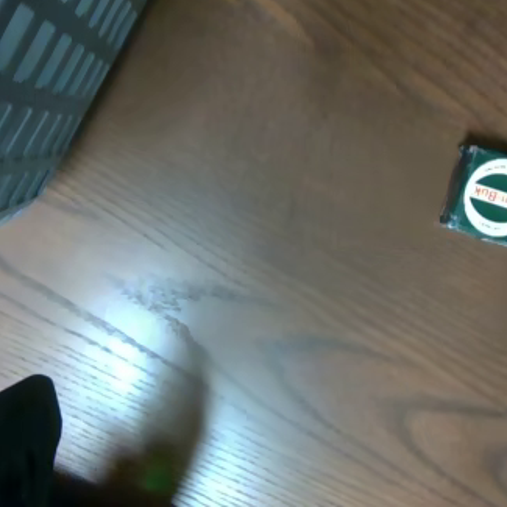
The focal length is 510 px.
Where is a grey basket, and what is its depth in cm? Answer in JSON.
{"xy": [0, 28], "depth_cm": 17.3}
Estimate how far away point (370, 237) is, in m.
0.386
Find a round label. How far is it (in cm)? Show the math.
Pixel: (503, 189)
Endpoints: (500, 159), (500, 236)
Size in the image = 236 − 159 = 77 px
Real size ≈ 5.5 cm
Distance from the camera = focal length × real size ÷ size in the image = 510 × 5.5 ÷ 77 = 36.4 cm
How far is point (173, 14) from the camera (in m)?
0.354
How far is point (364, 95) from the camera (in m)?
0.372
